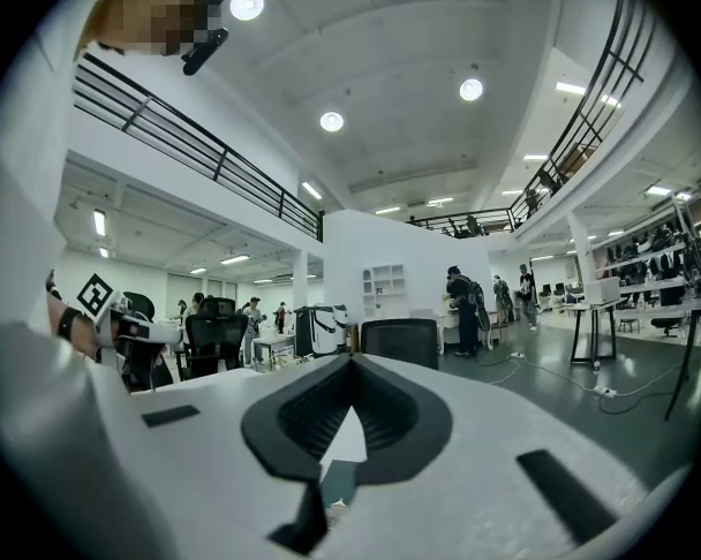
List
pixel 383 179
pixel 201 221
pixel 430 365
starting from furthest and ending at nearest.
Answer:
pixel 383 179
pixel 201 221
pixel 430 365

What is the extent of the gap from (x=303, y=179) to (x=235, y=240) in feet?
10.86

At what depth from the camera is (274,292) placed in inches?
238.88

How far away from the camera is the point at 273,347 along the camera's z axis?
290.8 cm

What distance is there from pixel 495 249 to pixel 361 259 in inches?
152.57

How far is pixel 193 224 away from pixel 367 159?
220.14 inches

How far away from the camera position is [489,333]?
266.2 centimetres

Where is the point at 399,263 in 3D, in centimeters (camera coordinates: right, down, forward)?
(110.2, -37.0, 379.1)

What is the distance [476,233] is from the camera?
16.089 feet

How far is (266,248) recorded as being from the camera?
13.522 feet

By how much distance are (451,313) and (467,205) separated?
23.215 feet

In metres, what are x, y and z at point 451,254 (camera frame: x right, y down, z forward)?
(2.224, -0.550, 3.470)

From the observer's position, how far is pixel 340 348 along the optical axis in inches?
137.87

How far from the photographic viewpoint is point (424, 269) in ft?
11.78

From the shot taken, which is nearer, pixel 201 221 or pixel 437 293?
pixel 201 221

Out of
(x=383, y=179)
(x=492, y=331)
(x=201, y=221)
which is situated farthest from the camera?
(x=383, y=179)

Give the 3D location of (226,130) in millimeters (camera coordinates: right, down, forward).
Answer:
(-2397, -2815, 2199)

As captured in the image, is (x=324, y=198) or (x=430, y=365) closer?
(x=430, y=365)

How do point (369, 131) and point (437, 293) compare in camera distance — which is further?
point (369, 131)

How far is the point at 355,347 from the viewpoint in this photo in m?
3.54

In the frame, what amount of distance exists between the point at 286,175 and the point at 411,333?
4.72 m

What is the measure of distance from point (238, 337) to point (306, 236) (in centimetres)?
313.9

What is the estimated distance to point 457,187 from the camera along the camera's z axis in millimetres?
6238
